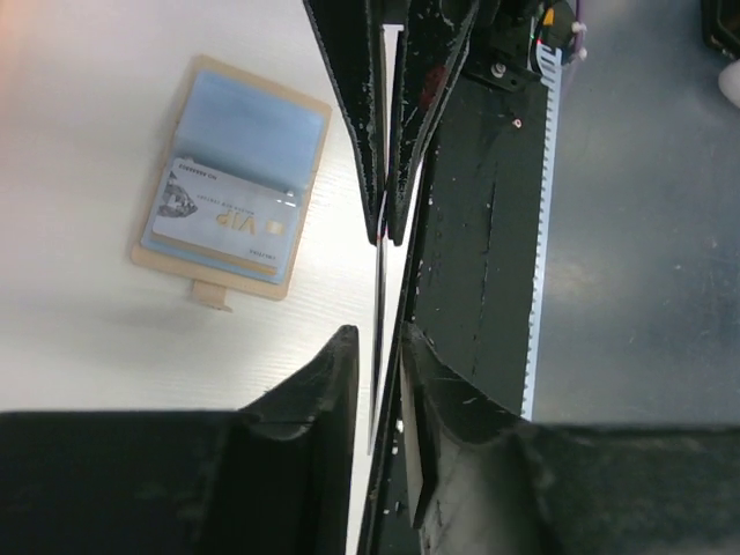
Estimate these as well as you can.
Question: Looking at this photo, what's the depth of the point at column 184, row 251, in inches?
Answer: It's roughly 11.8 inches from the lens.

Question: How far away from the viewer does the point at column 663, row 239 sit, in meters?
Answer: Roughly 0.494 meters from the viewpoint.

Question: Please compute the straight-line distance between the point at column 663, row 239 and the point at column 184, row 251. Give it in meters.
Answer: They're about 0.486 meters apart.

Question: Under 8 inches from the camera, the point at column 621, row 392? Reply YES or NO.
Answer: NO

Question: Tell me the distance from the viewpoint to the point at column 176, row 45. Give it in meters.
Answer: 0.319 meters from the camera.

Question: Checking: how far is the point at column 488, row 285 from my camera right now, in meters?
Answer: It's 0.394 meters away.

